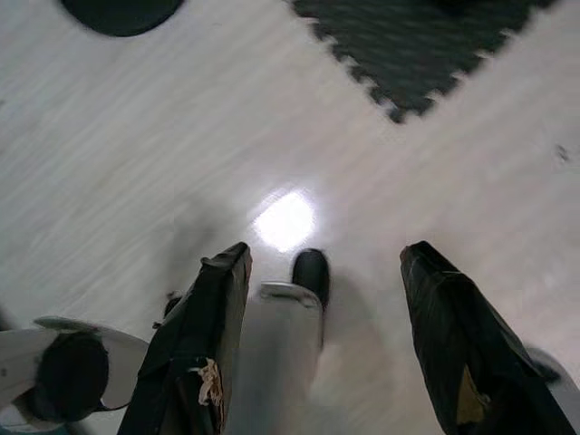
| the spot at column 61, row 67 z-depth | 84 cm |
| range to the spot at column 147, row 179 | 75 cm |
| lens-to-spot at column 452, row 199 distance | 63 cm |
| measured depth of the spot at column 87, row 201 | 79 cm |
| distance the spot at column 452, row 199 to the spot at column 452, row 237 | 7 cm |
